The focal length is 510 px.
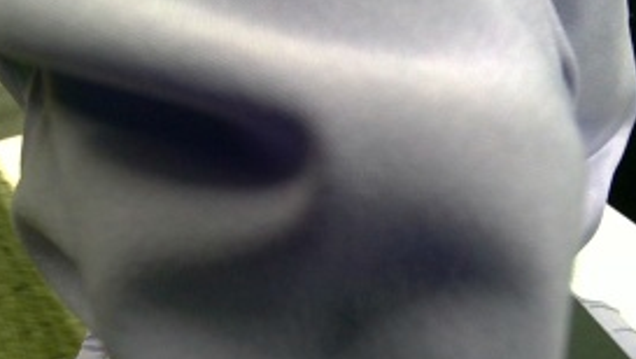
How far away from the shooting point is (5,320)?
11.22 inches

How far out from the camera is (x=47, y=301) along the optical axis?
0.295m

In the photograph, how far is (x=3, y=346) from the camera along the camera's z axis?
0.275 metres

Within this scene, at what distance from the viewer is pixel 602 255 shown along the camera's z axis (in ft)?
1.489

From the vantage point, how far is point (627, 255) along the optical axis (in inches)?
18.17
